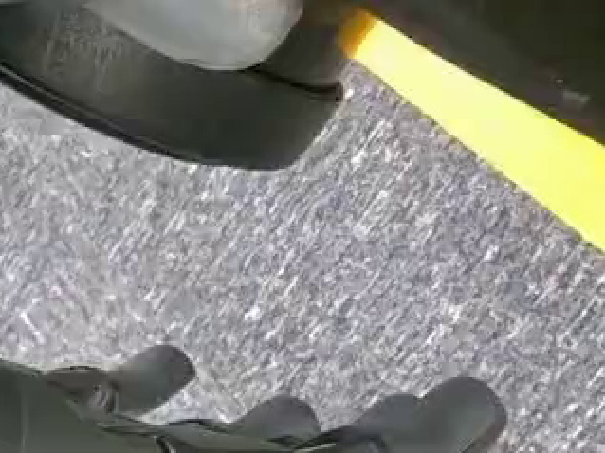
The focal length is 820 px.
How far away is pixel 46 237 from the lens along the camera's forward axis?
0.55m

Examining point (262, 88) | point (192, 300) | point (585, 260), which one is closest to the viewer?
point (262, 88)

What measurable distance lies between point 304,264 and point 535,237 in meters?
0.12

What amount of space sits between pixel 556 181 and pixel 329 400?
14.7 centimetres

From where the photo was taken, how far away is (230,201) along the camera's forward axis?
1.443ft

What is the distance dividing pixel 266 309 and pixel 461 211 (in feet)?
0.40

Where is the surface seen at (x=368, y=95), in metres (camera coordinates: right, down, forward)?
(0.031, -0.062, 0.383)

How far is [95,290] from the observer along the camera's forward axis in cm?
51.4

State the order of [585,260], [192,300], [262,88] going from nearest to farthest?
[262,88] < [585,260] < [192,300]

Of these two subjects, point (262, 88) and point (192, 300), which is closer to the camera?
point (262, 88)

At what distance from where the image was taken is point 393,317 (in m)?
0.37

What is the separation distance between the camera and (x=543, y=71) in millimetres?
140

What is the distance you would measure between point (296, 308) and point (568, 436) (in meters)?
0.14

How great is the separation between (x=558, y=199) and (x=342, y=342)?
12.2cm

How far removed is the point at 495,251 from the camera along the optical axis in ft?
1.10

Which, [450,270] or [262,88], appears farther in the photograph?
[450,270]

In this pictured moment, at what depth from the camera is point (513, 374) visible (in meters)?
0.33

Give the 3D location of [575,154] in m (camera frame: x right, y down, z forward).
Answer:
(0.103, -0.028, 0.312)

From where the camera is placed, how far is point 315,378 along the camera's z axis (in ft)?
1.29

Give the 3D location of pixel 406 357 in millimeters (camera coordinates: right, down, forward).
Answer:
(45, 56, 361)

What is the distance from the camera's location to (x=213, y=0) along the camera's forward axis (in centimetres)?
11.9

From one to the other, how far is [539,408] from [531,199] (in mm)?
80

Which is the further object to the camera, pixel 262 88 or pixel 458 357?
pixel 458 357
